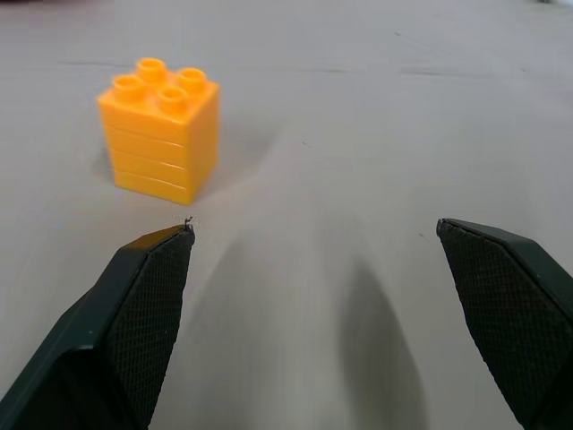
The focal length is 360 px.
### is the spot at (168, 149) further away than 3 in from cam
yes

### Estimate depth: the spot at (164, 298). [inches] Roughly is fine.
around 3 in

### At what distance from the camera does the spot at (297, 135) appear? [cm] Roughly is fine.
around 19 cm

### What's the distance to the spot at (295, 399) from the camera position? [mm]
around 95 mm

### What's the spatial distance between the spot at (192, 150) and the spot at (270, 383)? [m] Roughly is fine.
around 0.08 m

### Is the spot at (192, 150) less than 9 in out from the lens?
yes

